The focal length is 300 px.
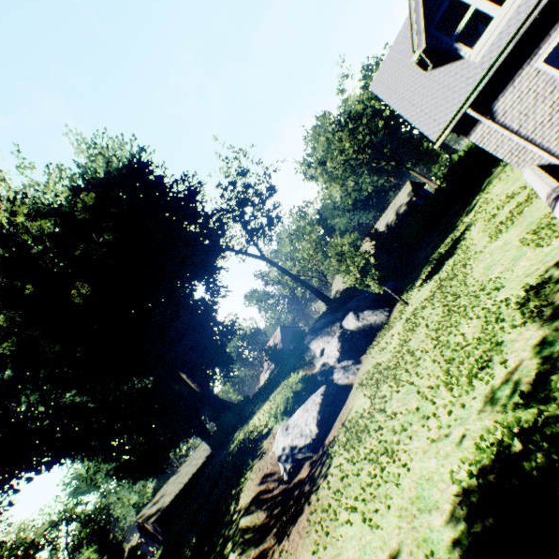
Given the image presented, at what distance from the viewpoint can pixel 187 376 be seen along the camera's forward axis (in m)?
24.3

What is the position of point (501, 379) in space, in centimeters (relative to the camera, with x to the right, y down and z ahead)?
(352, 159, 472)

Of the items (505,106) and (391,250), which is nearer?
(505,106)

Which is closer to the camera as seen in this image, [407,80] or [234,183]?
[407,80]

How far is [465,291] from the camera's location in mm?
9043

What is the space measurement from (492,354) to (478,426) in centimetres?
162

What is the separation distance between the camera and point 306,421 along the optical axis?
11924mm

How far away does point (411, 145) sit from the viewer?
7720cm

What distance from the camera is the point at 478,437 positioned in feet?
14.0

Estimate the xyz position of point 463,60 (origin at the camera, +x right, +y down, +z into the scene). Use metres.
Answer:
(5.63, -6.71, 9.36)

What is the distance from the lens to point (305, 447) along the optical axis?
10812mm

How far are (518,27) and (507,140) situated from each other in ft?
8.80

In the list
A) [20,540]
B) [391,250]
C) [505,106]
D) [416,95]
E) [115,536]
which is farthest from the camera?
[115,536]

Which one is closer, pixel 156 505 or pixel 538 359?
pixel 538 359

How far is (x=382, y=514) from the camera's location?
16.2 ft

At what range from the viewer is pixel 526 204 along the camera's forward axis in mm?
9502

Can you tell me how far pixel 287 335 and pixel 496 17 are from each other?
69.6 metres

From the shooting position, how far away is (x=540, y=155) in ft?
28.6

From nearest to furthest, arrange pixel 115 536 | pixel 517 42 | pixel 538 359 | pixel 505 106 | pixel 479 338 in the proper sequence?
pixel 538 359
pixel 479 338
pixel 517 42
pixel 505 106
pixel 115 536

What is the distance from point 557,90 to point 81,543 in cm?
6500

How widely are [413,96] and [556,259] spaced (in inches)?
331

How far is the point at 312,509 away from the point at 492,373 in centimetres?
569

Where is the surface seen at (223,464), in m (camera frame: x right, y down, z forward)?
(-3.12, 10.29, 16.38)
